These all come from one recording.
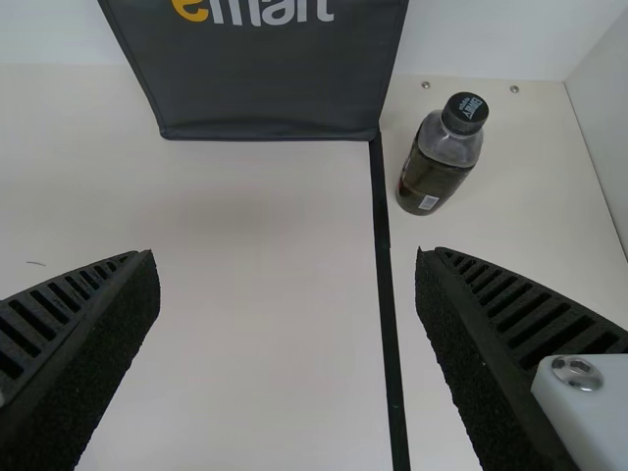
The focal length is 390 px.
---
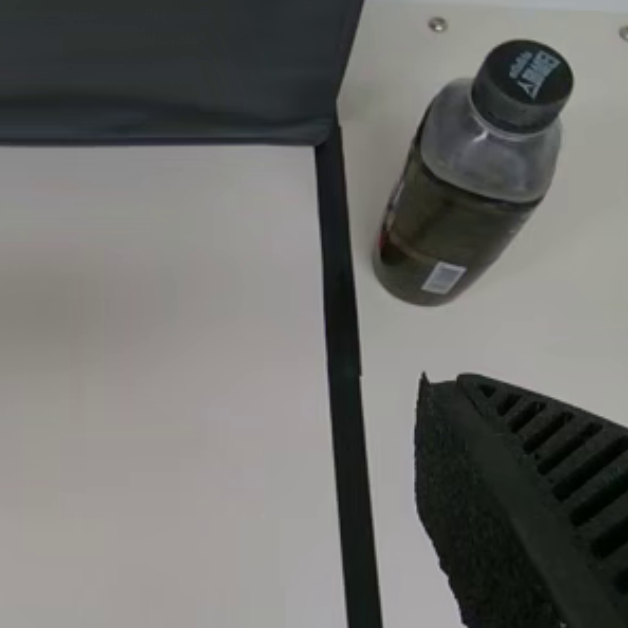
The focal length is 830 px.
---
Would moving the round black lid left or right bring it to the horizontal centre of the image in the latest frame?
left
